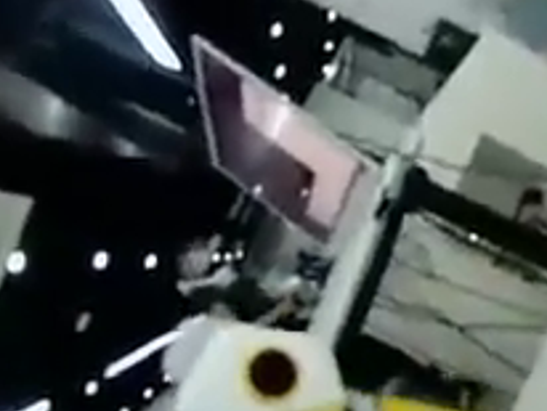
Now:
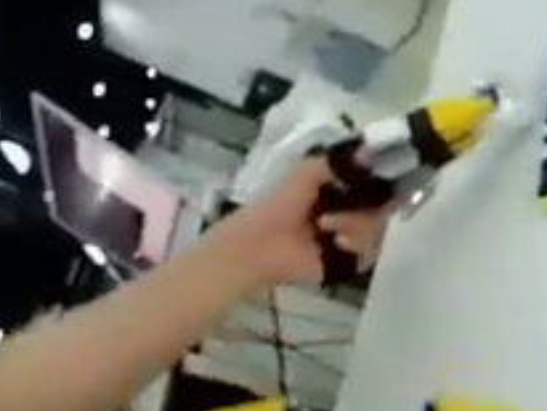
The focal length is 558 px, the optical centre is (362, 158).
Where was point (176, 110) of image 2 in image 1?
[355, 54]
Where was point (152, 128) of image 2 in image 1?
[329, 70]
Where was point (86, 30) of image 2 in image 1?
out of view
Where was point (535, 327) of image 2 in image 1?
out of view
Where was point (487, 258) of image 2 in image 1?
out of view
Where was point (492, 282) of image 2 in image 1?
out of view
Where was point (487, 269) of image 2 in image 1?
out of view
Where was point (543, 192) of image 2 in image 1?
out of view
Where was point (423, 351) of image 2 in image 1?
out of view
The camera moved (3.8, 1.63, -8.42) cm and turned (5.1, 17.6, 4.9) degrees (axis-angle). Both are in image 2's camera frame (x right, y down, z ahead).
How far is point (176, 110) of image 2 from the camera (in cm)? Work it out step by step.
Match in image 1: (355, 54)
Lens distortion: too large to triangulate
Depth ~ 556.2 cm
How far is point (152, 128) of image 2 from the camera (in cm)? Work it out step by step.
Match in image 1: (329, 70)
Lens distortion: too large to triangulate
Depth ~ 557.5 cm
